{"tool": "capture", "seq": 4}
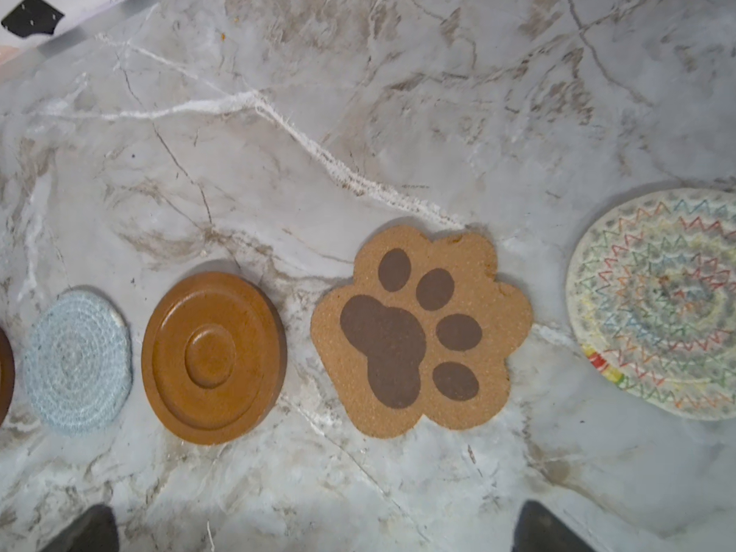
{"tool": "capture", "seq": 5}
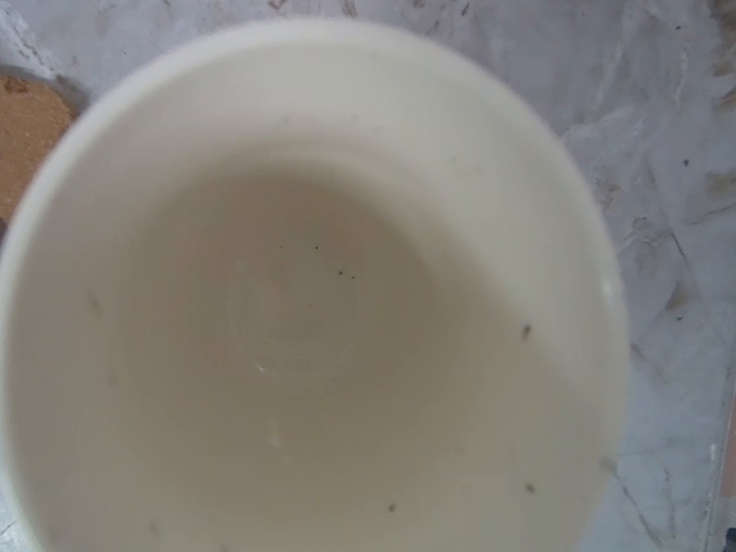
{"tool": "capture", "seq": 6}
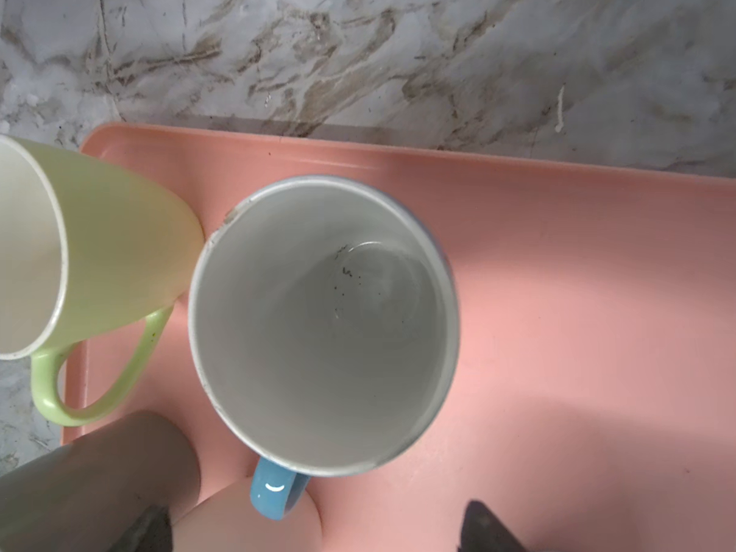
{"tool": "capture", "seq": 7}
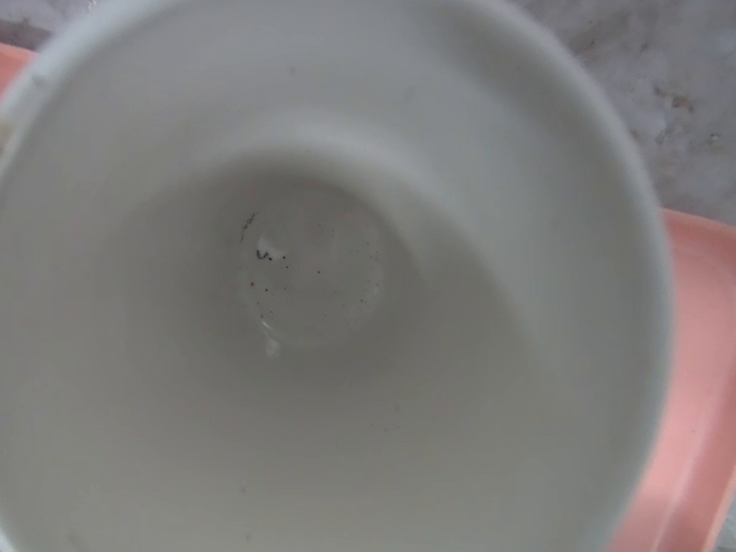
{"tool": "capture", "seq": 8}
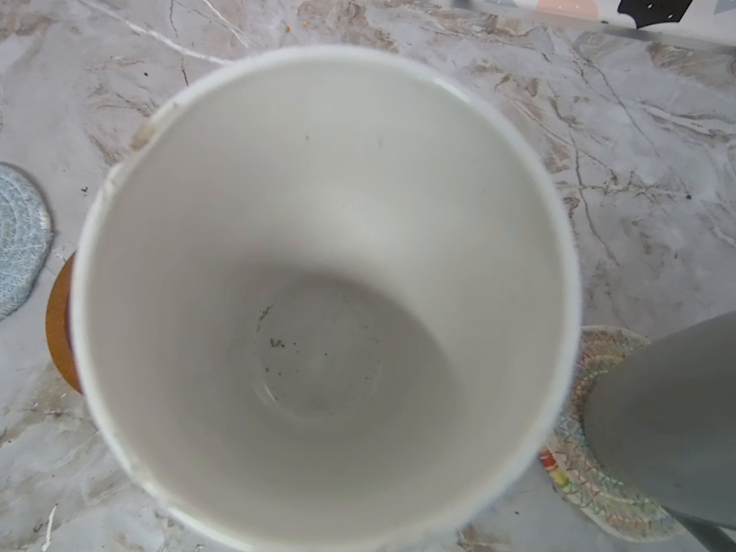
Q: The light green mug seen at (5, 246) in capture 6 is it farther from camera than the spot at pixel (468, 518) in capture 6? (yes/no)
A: yes
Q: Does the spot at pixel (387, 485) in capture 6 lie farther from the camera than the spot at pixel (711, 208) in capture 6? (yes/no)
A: yes
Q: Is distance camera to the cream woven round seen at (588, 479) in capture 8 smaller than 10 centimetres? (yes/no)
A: no
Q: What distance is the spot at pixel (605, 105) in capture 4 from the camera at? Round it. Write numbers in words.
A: twenty-five centimetres
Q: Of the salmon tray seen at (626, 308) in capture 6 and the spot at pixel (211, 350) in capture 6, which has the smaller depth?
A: the spot at pixel (211, 350) in capture 6
